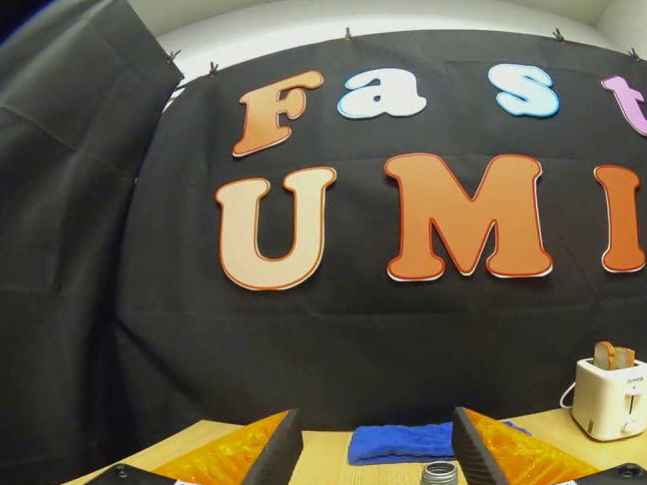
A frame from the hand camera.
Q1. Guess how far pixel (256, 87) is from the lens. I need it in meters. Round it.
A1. 0.91 m.

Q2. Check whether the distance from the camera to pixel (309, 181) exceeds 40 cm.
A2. Yes.

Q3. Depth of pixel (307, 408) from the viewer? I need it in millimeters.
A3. Close to 606 mm.

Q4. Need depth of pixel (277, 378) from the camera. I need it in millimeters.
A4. 634 mm or so.

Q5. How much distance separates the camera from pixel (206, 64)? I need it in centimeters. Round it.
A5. About 111 cm.

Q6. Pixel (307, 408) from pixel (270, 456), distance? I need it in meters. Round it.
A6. Roughly 0.60 m in a straight line.

